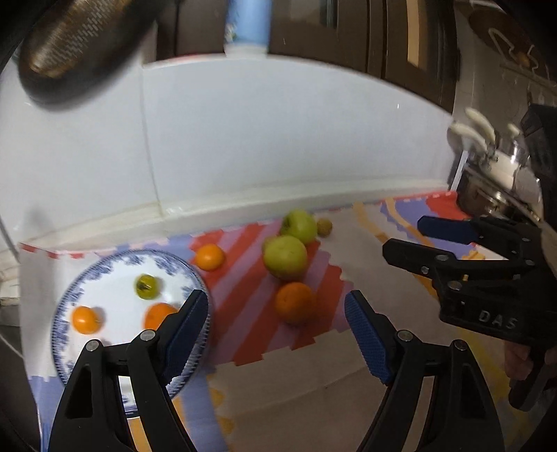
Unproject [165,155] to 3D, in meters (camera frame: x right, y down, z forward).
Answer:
(-0.138, -0.101, 0.229)

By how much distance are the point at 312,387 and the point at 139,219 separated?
29.1cm

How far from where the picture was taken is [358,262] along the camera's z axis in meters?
0.275

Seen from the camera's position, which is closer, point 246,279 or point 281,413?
point 281,413

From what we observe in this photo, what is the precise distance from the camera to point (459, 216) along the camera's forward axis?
1.343ft

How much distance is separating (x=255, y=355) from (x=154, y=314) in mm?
98

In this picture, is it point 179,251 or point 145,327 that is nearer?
point 145,327

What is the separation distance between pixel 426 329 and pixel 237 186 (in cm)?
31.0

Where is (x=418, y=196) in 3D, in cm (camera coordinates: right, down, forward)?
(34.4, -9.6, 42.6)

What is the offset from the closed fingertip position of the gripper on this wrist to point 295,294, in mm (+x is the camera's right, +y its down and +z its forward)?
(19, 19, 60)

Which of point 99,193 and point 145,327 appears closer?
point 145,327

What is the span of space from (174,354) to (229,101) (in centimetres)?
25.8

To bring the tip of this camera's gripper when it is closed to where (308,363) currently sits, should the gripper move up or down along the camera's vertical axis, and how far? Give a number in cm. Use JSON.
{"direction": "down", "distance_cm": 8.0}

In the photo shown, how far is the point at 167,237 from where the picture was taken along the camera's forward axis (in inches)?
10.96

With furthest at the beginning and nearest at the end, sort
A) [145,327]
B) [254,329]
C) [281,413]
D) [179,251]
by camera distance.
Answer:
[179,251], [254,329], [145,327], [281,413]

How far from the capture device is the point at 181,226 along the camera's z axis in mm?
280

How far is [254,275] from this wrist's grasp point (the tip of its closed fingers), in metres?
0.123

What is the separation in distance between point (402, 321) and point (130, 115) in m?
0.397

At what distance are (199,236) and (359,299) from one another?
0.800ft

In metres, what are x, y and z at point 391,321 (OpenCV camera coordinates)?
(0.129, 0.095, 0.201)

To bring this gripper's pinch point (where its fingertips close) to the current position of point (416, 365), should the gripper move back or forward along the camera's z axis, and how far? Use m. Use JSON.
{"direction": "back", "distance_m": 0.079}

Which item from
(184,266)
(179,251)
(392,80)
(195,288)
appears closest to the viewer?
(195,288)

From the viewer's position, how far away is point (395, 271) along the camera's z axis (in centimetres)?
26.2

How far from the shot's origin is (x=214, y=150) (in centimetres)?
25.0

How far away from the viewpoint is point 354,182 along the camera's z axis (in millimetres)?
360

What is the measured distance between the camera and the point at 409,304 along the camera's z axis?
21.7 centimetres

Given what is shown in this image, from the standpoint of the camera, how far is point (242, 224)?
312 millimetres
